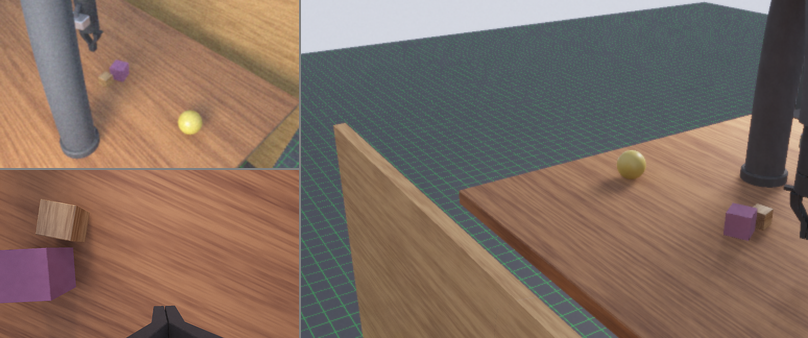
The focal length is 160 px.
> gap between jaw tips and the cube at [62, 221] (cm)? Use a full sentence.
The distance from the fingertips to the cube at [62, 221] is 11.5 cm.
